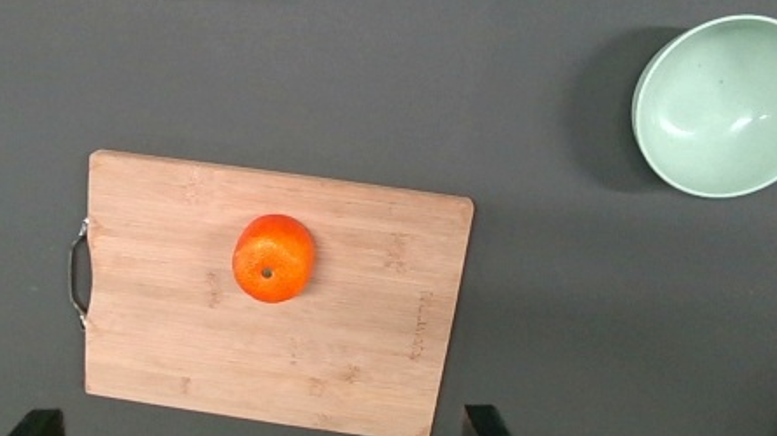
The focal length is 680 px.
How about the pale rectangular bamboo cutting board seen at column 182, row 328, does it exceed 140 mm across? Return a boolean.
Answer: true
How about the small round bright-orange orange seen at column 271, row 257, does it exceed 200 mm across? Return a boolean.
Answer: false
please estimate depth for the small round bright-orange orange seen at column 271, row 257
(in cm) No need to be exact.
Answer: 54 cm
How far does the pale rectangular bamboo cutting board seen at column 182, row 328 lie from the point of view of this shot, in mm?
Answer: 620 mm
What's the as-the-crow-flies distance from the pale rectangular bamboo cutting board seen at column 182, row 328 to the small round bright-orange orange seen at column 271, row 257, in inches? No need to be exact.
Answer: 6 in
